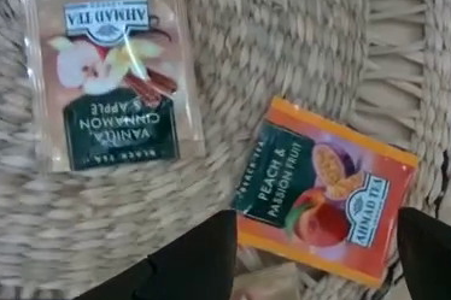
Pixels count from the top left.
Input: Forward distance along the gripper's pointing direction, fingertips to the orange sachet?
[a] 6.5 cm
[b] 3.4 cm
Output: [a]
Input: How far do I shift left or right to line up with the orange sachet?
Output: 0.9 cm to the right
